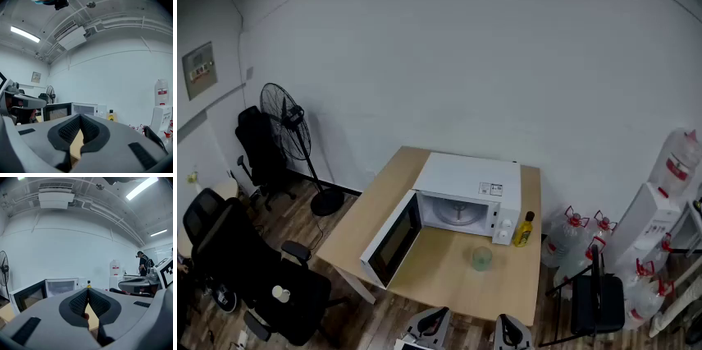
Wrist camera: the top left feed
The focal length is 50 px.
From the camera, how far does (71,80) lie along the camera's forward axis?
4.924 feet

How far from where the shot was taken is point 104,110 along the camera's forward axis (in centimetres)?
43.1

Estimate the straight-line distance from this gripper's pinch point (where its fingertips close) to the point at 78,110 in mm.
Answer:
745

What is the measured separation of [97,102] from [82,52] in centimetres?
157.3

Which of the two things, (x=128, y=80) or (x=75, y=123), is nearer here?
(x=75, y=123)

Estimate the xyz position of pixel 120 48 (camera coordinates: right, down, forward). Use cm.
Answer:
(88.5, -96.2, 101.9)

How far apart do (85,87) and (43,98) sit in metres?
2.00

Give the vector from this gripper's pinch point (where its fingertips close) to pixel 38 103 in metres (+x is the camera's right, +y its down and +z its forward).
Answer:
(-0.132, -0.001, 0.011)

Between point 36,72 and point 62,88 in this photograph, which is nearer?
point 62,88

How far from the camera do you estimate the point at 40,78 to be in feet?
6.57

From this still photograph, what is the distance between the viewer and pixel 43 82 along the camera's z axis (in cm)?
215.4

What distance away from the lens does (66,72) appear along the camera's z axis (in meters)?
1.67

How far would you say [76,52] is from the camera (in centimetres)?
163.9

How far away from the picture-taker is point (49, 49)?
157.2 centimetres

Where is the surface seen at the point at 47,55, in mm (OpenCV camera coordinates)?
(-1860, -1518, 1856)

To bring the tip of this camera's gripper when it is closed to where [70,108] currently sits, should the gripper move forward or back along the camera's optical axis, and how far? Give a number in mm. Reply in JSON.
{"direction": "forward", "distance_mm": 482}

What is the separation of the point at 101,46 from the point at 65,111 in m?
1.77

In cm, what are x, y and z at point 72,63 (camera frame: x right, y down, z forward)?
(-45.5, -79.5, 161.4)

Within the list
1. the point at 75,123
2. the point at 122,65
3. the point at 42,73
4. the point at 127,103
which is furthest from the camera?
the point at 42,73

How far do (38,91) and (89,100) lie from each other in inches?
100.97

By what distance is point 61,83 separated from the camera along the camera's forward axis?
1729 millimetres

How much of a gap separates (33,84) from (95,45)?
3.06 meters

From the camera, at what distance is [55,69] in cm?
207.8

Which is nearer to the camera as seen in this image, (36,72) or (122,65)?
(122,65)

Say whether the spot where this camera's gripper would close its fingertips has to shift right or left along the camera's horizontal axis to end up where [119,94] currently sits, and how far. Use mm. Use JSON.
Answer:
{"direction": "right", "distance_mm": 665}

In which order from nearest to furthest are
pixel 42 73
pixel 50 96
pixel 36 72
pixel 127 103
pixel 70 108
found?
pixel 70 108 < pixel 127 103 < pixel 50 96 < pixel 36 72 < pixel 42 73

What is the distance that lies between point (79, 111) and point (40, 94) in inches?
94.37
